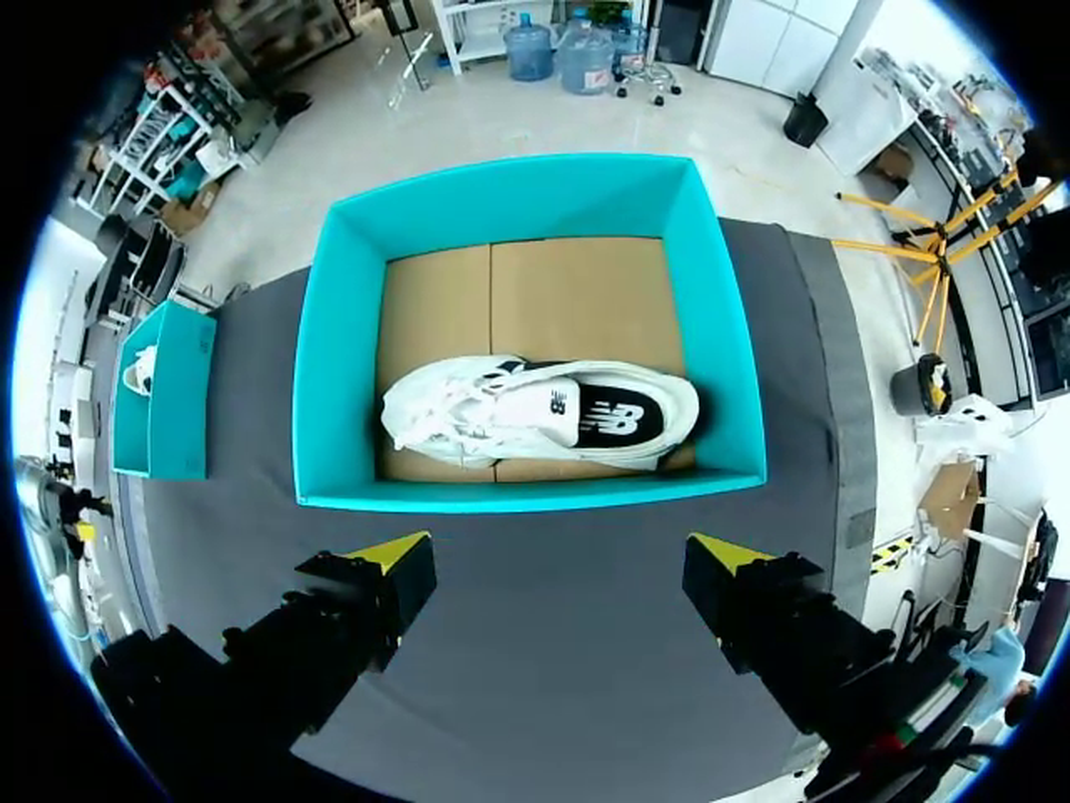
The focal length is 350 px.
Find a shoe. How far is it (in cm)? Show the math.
Location: (462, 410)
Opposite edges: (539, 458), (540, 364)
Span in pixels = √((540 − 539)² + (458 − 364)²) = 94 px
Real span ≈ 7.3 cm
Depth = focal length × real span / span in pixels = 350 × 7.3 / 94 = 27.2 cm
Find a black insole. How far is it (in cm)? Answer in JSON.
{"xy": [619, 417], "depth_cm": 31.3}
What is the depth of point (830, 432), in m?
0.357
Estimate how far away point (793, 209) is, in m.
1.246
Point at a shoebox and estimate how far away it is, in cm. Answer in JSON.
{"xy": [599, 246], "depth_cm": 38.4}
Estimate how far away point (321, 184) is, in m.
1.347
